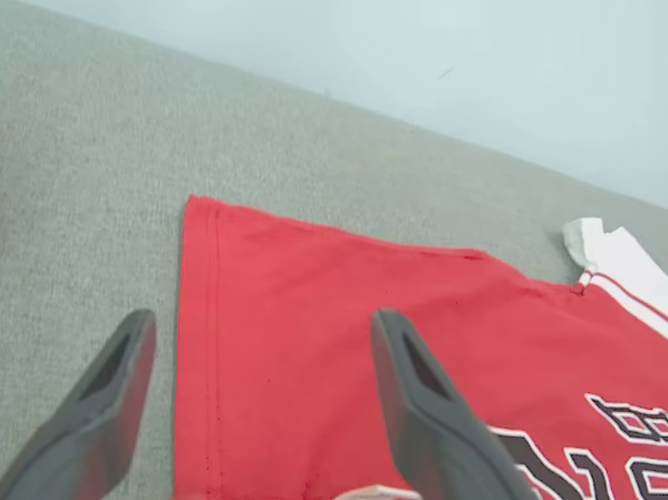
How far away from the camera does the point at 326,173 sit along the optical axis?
343 mm

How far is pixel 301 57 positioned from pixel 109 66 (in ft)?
0.94

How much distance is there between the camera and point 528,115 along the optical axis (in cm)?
69.3

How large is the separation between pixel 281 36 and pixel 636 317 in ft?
1.34

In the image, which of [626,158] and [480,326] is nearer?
[480,326]

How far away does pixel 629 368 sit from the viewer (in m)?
0.34

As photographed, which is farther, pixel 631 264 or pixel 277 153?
pixel 631 264

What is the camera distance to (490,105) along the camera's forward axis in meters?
0.67

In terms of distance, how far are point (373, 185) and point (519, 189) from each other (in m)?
0.17

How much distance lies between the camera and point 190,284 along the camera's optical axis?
0.23 metres

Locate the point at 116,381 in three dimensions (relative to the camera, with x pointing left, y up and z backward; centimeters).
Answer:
(3.4, -2.1, -8.1)

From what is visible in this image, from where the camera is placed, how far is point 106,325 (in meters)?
0.20

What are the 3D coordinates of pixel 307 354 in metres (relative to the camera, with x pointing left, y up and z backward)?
(0.013, -0.046, -0.237)

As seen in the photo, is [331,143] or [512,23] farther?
[512,23]

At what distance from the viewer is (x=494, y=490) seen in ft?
0.23

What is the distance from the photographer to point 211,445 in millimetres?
190

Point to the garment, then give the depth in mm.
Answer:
(323, 374), 235 mm

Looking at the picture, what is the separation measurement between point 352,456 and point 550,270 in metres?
0.23
